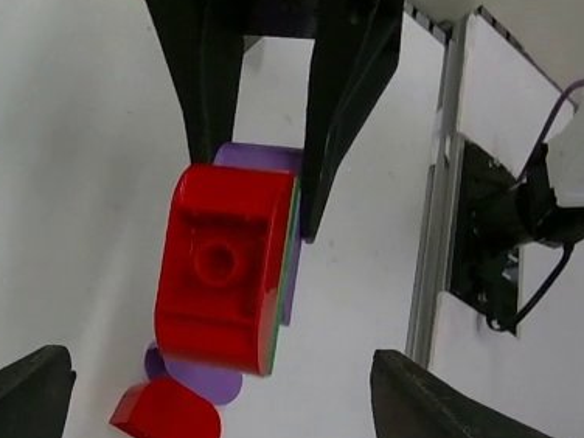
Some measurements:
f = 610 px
Operator: If they were matching objects, which would take up more pixels in this wrist-camera shot, the purple block at pixel [218, 384] or the red block at pixel [229, 216]?
Robot: The red block.
Operator: Sorting items by how far they are from the camera, farthest first, does the red block at pixel [229, 216] come after the purple block at pixel [218, 384]?
Robot: Yes.
